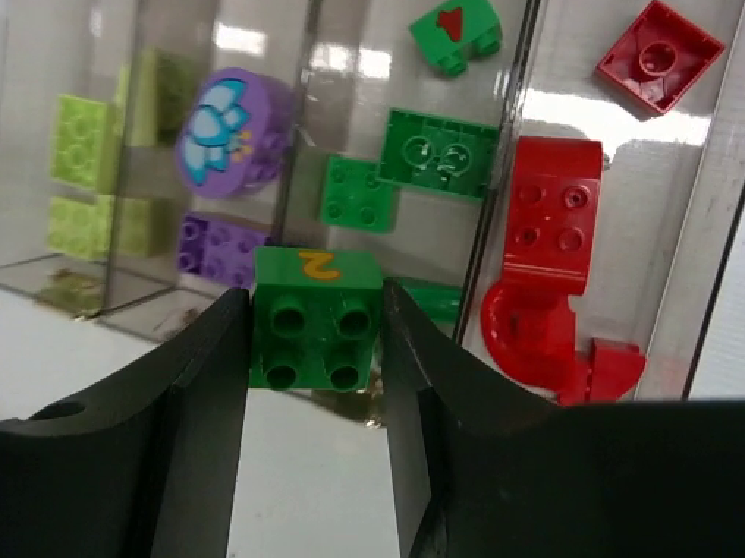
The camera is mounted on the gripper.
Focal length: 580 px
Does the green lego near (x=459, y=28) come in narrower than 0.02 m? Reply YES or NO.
NO.

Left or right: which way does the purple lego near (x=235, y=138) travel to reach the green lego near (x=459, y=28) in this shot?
Right.

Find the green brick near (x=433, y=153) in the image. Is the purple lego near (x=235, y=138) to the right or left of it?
Left.

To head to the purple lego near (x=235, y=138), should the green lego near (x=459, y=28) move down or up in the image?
Down.

